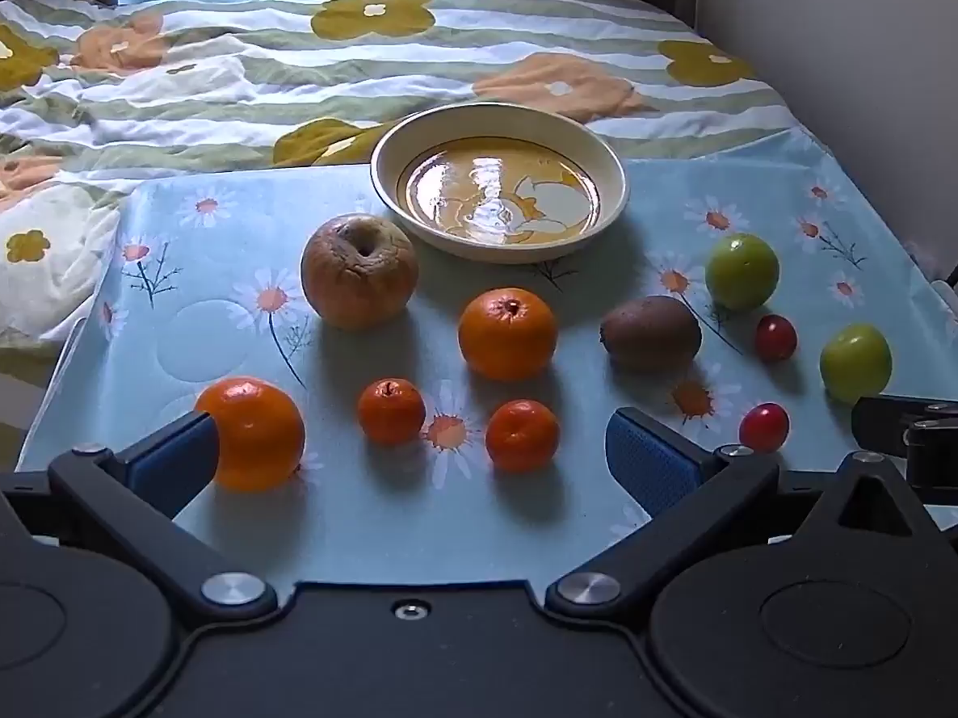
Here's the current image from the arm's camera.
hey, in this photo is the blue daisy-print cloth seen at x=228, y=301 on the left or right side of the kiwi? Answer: left
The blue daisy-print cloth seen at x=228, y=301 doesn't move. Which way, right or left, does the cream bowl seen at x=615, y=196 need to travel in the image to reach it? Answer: left
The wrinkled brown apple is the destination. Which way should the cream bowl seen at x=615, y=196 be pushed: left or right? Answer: left
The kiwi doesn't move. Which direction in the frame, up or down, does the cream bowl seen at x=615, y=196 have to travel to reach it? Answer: down
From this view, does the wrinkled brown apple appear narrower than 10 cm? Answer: yes
